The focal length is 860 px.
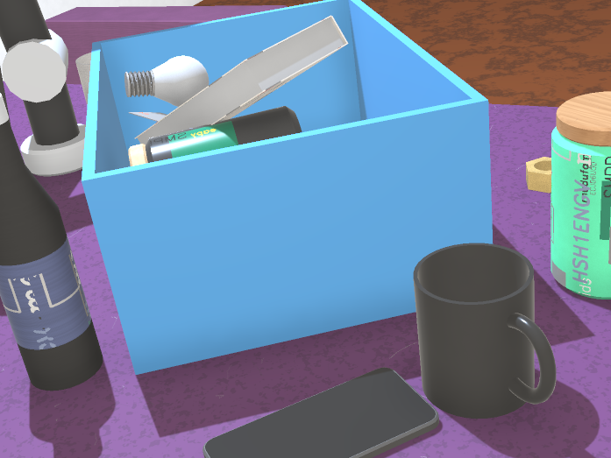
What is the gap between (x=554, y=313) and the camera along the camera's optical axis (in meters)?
0.678

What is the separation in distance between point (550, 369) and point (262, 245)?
0.762ft

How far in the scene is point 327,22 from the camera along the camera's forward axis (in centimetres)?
76.6

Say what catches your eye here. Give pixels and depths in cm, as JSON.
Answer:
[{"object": "phone", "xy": [318, 437], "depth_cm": 57.3}, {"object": "bottle", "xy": [29, 254], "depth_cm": 61.8}, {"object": "bulb", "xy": [169, 81], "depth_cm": 84.0}]

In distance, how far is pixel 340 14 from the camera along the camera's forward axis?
0.983 metres

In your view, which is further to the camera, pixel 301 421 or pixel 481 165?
pixel 481 165

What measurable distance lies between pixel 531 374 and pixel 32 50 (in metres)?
0.705

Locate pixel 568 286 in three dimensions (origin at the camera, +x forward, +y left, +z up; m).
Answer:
(0.694, -0.212, -0.047)

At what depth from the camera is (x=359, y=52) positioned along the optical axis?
3.197ft

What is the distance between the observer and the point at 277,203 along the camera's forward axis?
2.088 feet

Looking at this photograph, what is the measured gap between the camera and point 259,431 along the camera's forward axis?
1.924 ft

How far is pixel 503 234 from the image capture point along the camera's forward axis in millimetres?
799

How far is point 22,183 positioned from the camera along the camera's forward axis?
2.002 ft

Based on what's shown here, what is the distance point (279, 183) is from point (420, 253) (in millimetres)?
133

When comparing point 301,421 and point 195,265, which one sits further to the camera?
point 195,265

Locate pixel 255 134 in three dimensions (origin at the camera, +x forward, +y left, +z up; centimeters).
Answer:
(72.8, 4.2, 8.0)

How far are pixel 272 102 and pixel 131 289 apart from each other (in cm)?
42.8
